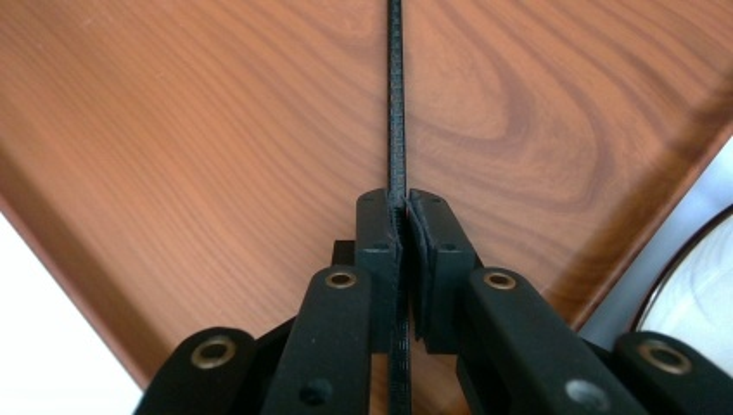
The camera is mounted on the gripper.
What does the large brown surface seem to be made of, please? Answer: It seems to be made of wood, or of something with a wood-grain finish.
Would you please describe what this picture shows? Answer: A black two-fingered gripper is at a thin, dark, stick-like object above a brown surface with a wood-grain pattern, with part of a round, pale, dark-rimmed item at the right edge.
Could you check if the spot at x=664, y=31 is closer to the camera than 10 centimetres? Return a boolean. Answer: False
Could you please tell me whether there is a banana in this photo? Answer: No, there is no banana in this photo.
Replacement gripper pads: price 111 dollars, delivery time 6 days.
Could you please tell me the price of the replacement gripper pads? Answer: The replacement gripper pads cost 111 dollars.
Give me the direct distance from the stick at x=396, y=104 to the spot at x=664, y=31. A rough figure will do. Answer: 10 centimetres.
